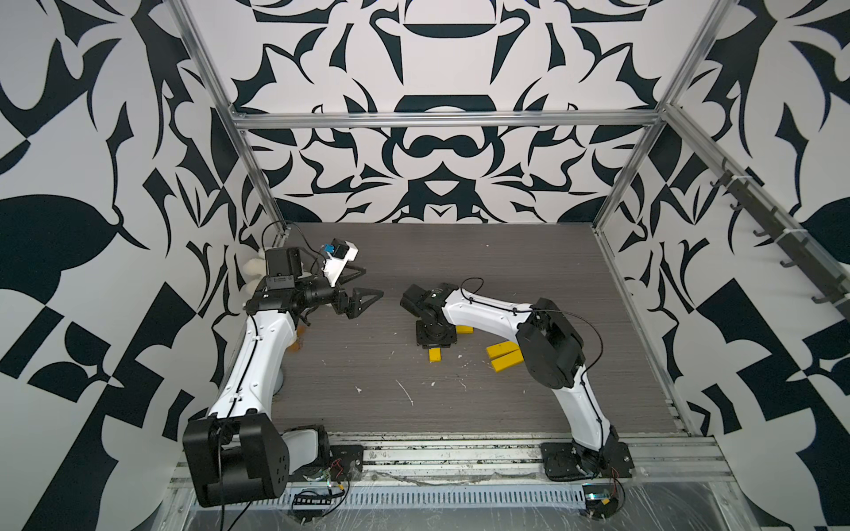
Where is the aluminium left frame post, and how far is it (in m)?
(187, 32), 0.761 m
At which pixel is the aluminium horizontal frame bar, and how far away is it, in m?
(307, 119), 0.949 m
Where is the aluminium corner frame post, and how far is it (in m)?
(707, 36), 0.778 m
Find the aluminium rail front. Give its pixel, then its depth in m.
(671, 462), 0.774 m
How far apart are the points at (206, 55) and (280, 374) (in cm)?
80.7
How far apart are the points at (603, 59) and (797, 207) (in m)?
0.52
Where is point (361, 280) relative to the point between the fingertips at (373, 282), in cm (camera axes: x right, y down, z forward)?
-3.2, -0.3, 1.6
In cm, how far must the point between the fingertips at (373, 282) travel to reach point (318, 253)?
15.8
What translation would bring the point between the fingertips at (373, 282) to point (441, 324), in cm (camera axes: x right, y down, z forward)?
15.1, 8.6, -5.3
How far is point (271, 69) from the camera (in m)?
0.85
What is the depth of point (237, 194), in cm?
102.2
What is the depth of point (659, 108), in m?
0.93
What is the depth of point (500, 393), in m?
0.86
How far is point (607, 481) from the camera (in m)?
0.73
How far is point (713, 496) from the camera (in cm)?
72.3
